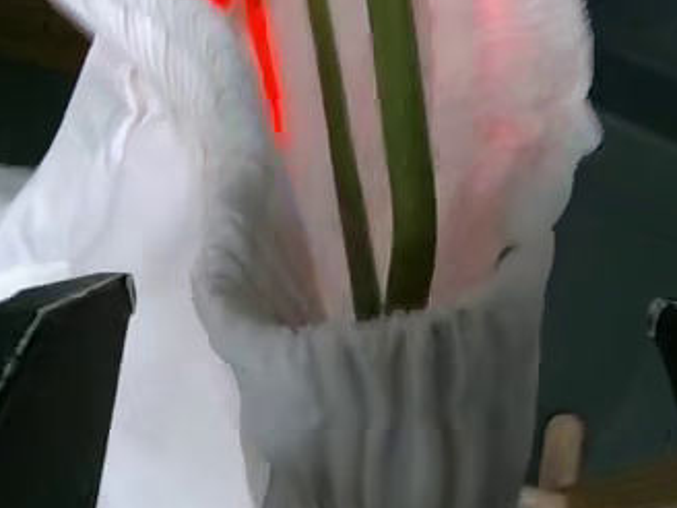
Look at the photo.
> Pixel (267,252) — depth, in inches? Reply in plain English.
The estimated depth of pixel (267,252) from the camera is 3.9 inches.
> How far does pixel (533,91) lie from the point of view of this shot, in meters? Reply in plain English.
In this image, the depth of pixel (533,91) is roughly 0.100 meters.
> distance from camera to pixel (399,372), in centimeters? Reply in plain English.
Measured from the camera, pixel (399,372) is 7.6 centimeters away.
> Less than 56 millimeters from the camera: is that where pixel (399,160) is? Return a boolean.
False
